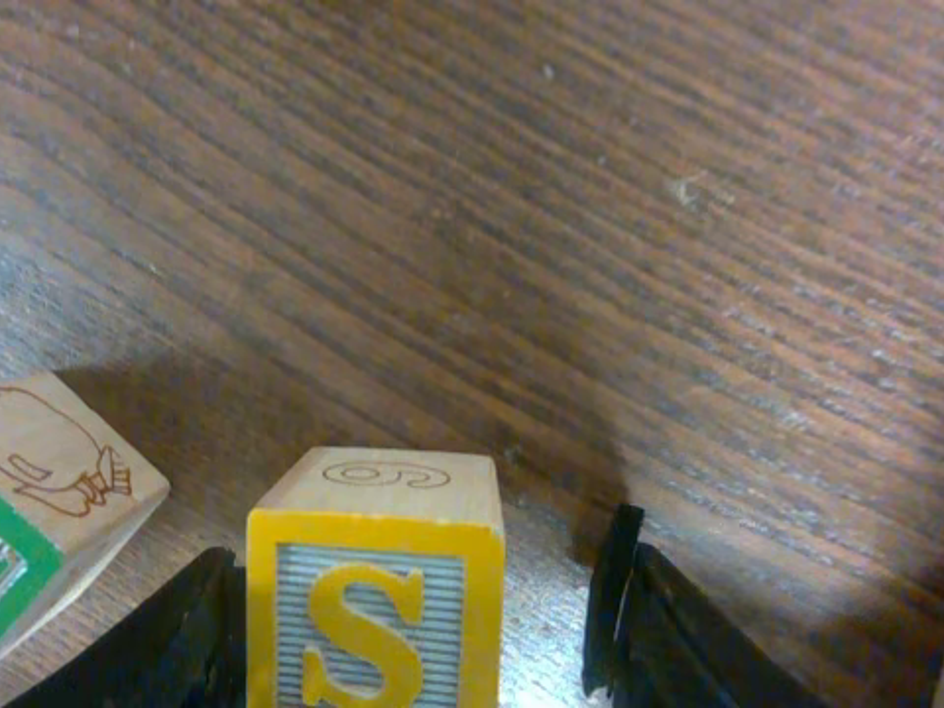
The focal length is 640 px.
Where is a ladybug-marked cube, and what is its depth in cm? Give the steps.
Position in the image: (374, 559)
Edge pixels: (248, 578), (502, 578)
Span in the image = 502 − 248 = 254 px
True span ≈ 3.1 cm
Depth = focal length × true span ÷ span in the image = 640 × 3.1 ÷ 254 = 7.8 cm
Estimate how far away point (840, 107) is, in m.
0.095
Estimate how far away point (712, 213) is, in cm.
9.9
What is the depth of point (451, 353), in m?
0.103
